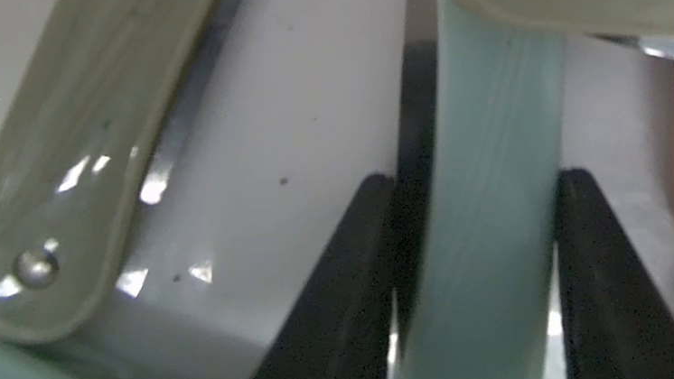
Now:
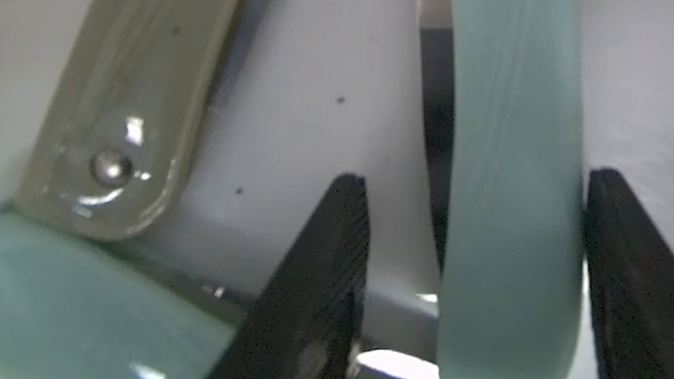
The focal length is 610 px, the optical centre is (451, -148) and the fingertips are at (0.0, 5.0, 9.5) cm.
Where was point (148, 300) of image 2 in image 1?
out of view
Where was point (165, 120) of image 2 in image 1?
[94, 215]
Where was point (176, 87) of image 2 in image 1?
[106, 180]
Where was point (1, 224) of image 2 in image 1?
out of view
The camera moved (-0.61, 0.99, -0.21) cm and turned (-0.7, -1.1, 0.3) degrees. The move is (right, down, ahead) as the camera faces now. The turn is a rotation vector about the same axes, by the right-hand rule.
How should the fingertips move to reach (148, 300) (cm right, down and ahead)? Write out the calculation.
Match in image 1: out of view, so can't triangulate
Depth by eye ≈ 8.5 cm
Right of the camera ≈ -4.2 cm
Down from the camera ≈ 5.8 cm
Offset = (right, down, depth) - fingertips = (-4.2, 5.8, 8.5) - (0.0, 5.0, 9.5) = (-4.2, 0.8, -1.0) cm
Between the fingers? maybe
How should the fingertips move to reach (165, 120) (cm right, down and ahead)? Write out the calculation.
Match in image 1: (94, 215)
Lens distortion: small
With the camera's turn undone = (94, 215) rotated by (0.7, 1.1, -0.3) degrees = (114, 203)
Shift in y = 203 - 120 = 83 px
Pixels from centre = 203 - (-148) = 351 px
Depth = (focal length · move down - pixels from centre · move ahead) / shift = (610 · 0.99 - 351 · (-0.21)) / 83 = (603.9 - (-73.71)) / 83 = 677.61 / 83 = 8.2 cm
Right of the camera ≈ -3.9 cm
Down from the camera ≈ 3.4 cm
Offset = (right, down, depth) - fingertips = (-3.9, 3.4, 8.2) - (0.0, 5.0, 9.5) = (-3.9, -1.6, -1.3) cm
Between the fingers? no
